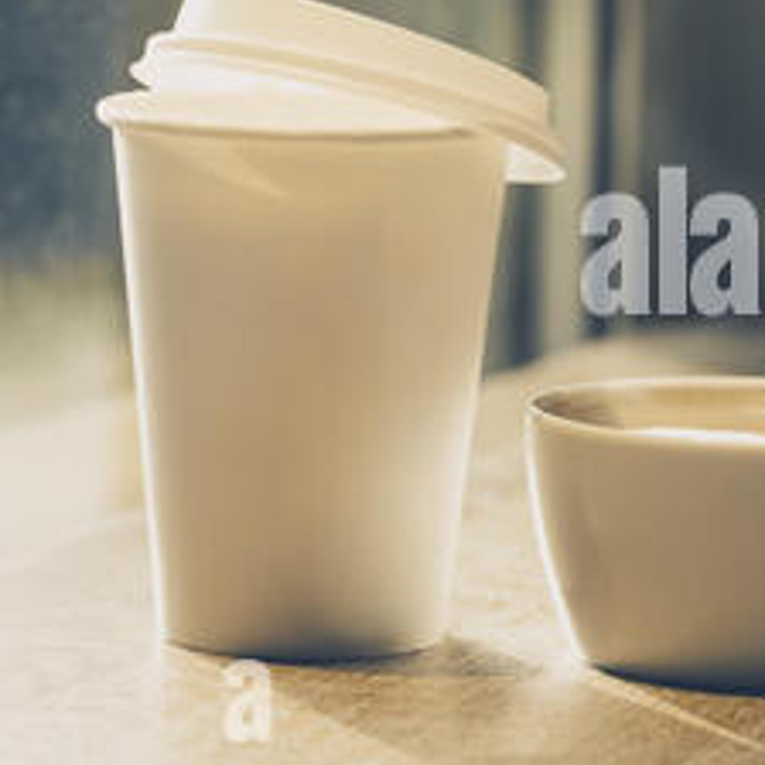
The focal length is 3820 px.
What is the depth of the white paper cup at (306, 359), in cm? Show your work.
Edges: (306, 135), (306, 658)
True size ≈ 10.6 cm
Apparent size = 658 - 135 = 523 px
Distance = focal length × true size / apparent size = 3820 × 10.6 / 523 = 77.4 cm
